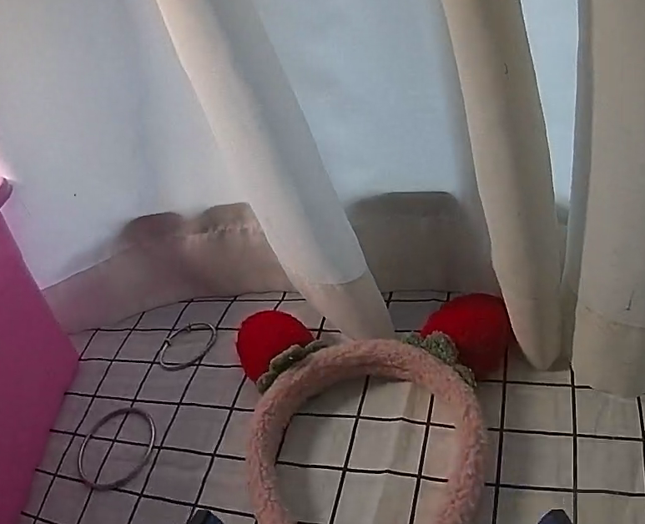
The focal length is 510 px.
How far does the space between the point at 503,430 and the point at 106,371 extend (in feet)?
1.089

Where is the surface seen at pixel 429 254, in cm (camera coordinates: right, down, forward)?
(8.0, -0.7, 38.5)

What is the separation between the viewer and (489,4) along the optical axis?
0.629 ft

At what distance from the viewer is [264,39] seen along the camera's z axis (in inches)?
9.70

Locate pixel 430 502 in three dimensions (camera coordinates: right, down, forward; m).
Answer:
(0.061, 0.134, 0.263)

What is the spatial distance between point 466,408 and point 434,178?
159 millimetres

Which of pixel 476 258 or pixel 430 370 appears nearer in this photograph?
pixel 430 370

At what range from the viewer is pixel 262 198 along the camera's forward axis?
311 mm

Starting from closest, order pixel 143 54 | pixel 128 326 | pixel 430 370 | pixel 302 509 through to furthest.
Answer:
pixel 302 509
pixel 430 370
pixel 143 54
pixel 128 326

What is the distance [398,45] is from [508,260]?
0.485 ft

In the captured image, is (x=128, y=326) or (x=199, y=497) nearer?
(x=199, y=497)

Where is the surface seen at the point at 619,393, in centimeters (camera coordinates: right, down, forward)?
(19.2, 7.7, 28.6)

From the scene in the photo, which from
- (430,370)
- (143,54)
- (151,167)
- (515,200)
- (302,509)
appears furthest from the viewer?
(151,167)

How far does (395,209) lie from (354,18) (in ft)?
0.468

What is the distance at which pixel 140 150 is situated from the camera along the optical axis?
1.314 ft

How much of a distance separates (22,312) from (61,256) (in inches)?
3.17

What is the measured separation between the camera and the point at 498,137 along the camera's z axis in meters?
0.233

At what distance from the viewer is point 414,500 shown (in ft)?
0.874

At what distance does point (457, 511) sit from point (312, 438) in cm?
11.3

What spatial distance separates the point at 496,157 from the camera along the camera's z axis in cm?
24.1

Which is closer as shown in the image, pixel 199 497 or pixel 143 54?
pixel 199 497

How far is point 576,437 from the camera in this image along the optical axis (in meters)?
0.274

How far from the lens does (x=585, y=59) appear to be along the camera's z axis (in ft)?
0.652
